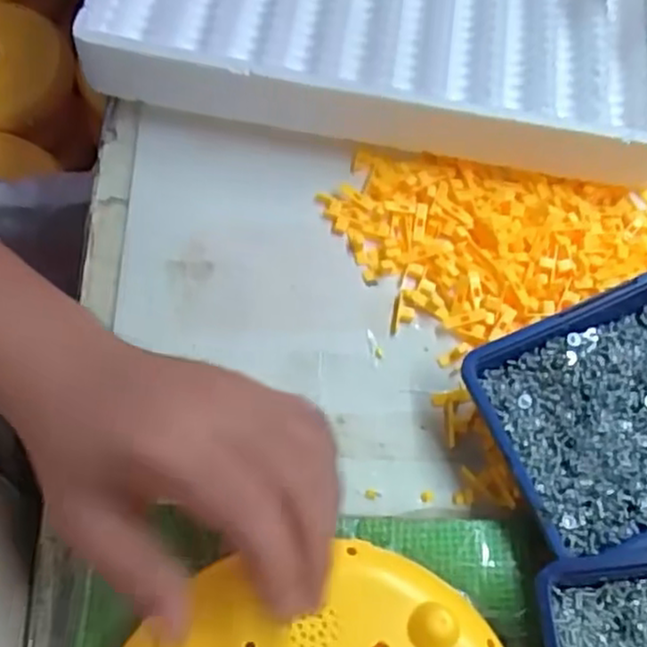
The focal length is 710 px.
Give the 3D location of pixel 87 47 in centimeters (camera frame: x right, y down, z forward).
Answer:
(-12.7, -14.8, 41.7)

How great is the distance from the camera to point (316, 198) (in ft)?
1.448

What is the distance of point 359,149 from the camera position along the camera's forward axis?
17.49 inches

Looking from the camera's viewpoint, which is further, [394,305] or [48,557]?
[394,305]

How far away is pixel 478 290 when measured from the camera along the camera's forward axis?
0.409 m

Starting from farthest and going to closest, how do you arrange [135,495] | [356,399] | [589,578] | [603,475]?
[356,399]
[603,475]
[589,578]
[135,495]

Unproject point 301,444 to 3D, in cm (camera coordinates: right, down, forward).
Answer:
(-0.8, 4.5, 26.3)

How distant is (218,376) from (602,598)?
19.7 cm

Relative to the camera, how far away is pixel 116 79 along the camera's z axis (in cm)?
43.0

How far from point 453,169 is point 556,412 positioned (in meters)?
0.171

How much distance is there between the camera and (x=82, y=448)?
26.7cm

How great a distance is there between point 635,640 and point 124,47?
0.394 m

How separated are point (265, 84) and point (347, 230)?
9.0 centimetres

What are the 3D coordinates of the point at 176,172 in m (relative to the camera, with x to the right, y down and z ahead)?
(-0.087, -0.089, 0.446)

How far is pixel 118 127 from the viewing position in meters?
0.460

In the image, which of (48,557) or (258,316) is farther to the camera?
(258,316)

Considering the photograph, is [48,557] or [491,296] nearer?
[48,557]

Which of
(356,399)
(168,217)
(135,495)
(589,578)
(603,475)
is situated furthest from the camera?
(168,217)

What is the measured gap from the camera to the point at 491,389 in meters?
0.353

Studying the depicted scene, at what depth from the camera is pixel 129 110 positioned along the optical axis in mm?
458

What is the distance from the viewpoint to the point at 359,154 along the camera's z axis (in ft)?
1.469

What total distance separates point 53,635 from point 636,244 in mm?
388

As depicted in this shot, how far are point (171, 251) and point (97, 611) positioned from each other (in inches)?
7.97
